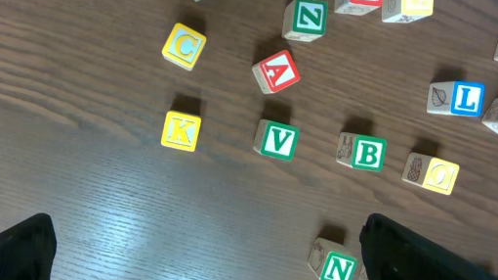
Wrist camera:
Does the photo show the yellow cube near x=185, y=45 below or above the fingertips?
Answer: above
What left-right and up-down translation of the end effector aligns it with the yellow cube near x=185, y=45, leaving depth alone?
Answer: left: 17 mm; up: 11 mm
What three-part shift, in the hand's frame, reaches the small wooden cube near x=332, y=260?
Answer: right: 117 mm; down: 171 mm; forward: 133 mm
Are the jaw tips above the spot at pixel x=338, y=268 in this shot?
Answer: yes
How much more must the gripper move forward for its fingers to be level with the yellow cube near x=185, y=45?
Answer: 200 mm
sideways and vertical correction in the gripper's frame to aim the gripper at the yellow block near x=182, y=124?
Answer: left: 20 mm; down: 51 mm
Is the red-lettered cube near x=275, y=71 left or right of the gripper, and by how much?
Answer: right: 61 mm
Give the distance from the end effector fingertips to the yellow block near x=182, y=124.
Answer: 182 mm
